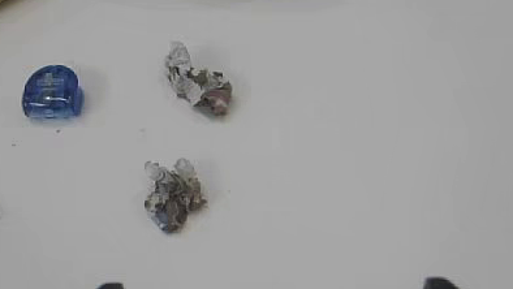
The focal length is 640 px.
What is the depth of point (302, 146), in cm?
43.1
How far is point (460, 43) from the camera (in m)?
0.492
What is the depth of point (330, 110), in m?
0.452
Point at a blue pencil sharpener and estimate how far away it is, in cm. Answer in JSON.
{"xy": [54, 95], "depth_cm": 43.6}
